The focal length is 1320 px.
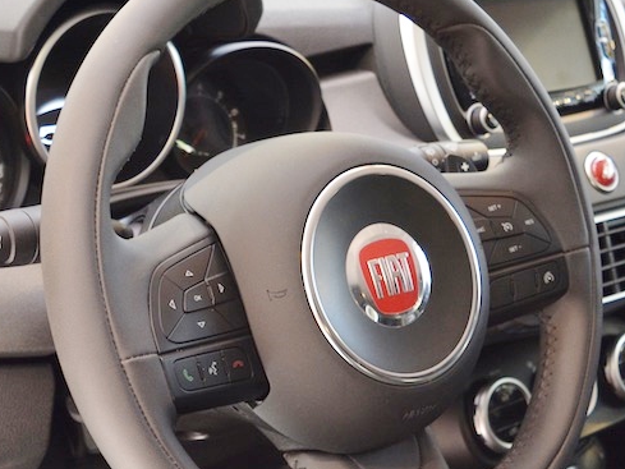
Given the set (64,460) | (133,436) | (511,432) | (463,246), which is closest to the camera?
(133,436)

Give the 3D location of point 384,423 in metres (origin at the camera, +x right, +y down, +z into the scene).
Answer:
(0.06, 0.15, 1.06)

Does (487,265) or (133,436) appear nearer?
(133,436)

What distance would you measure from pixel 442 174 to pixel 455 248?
0.15 metres

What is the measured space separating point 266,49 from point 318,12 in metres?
0.20

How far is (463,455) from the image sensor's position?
1.61 meters

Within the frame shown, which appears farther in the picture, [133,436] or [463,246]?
[463,246]

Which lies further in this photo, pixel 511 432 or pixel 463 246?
pixel 511 432

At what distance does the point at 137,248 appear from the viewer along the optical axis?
1046 millimetres

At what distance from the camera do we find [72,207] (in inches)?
37.8

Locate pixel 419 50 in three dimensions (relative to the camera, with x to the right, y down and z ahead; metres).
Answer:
(0.14, -0.24, 1.72)

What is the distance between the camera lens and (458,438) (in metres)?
1.61

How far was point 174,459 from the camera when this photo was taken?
3.14 ft

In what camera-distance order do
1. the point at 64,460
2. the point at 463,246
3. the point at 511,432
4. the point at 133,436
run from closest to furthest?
the point at 133,436 < the point at 463,246 < the point at 64,460 < the point at 511,432

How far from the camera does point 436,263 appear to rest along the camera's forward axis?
3.67ft

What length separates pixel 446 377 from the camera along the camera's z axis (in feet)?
3.57

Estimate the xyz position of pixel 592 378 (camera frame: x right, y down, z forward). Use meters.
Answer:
(0.26, 0.14, 1.24)

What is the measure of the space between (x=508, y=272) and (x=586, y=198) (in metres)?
0.13

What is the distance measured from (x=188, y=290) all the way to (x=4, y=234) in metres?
0.25

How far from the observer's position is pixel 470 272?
1.12m

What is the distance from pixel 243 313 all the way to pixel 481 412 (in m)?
0.63

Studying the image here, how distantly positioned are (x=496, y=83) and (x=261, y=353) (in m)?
0.37

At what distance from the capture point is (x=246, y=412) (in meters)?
1.12
